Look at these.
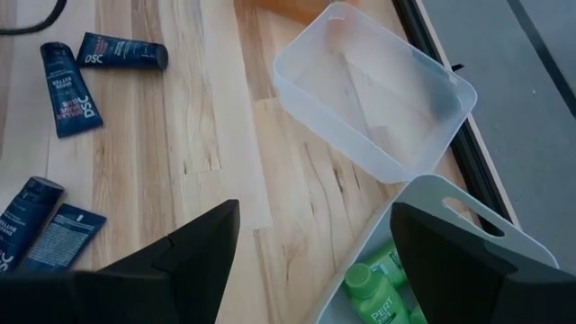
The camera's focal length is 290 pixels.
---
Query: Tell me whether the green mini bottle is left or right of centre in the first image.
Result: right
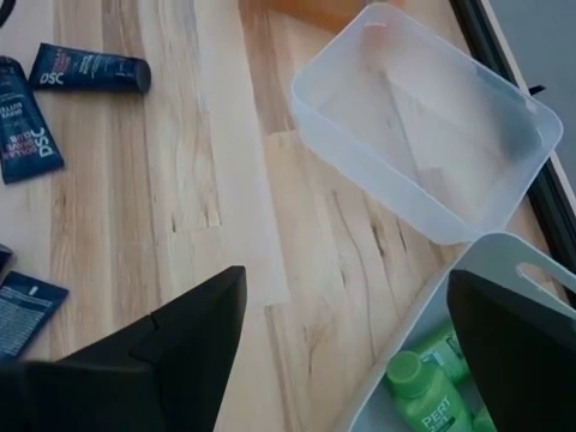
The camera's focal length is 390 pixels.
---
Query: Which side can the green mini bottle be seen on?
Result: right
